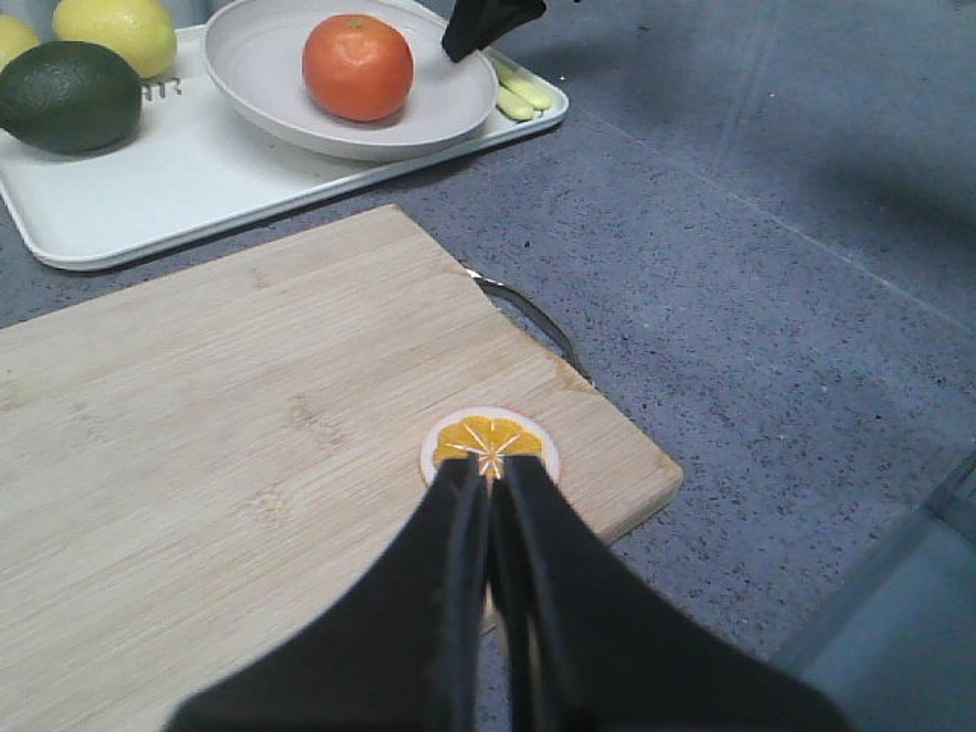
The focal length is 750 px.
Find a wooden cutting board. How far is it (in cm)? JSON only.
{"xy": [215, 423], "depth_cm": 32.2}
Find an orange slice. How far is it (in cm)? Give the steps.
Location: (493, 433)
Edges: (422, 446), (552, 442)
Span in pixels = sqrt((552 - 422)^2 + (446 - 442)^2) = 130 px
True span ≈ 5.5 cm
Depth = focal length * true span / span in pixels = 750 * 5.5 / 130 = 31.7 cm
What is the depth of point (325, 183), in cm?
45.9
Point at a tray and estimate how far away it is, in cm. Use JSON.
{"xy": [202, 174], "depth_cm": 48.1}
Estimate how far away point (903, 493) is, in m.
0.330
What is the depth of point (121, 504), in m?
0.291
